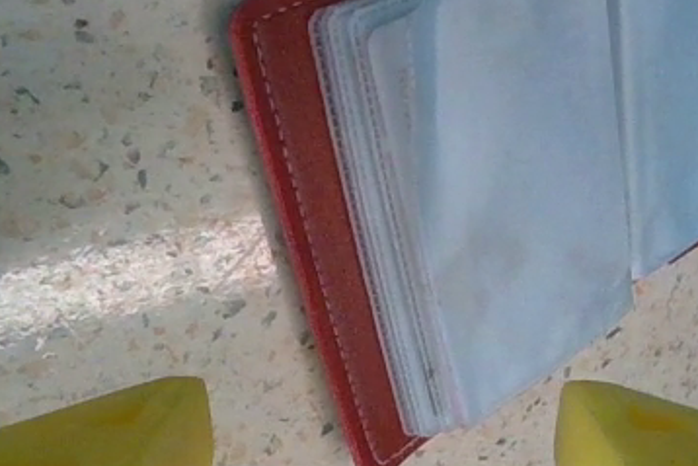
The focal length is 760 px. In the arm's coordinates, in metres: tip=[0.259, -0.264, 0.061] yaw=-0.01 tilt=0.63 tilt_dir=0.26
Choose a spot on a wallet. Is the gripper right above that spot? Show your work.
Wallet: pixel (517, 106)
Going straight down, the gripper lands at: (218, 262)
Error right in the picture ~ 0.058 m
Error up in the picture ~ 0.022 m
Picture right, in the arm's axes = (cos(yaw), sin(yaw)) = (cos(-0.01), sin(-0.01)) = (1.000, -0.010)
Picture up, in the arm's axes = (-sin(yaw), cos(yaw)) = (0.010, 1.000)
Move = error right * picture right + error up * picture up = 0.058 * (1.000, -0.010) + 0.022 * (0.010, 1.000) = (0.058, 0.021) m
Goal = tip + move = (0.259, -0.264) + (0.058, 0.021) = (0.317, -0.243) m
Length of the move = sqrt(0.058**2 + 0.021**2) = 0.062 m
Lined up (within 0.02 m)? 0.062 >= 0.02, so no
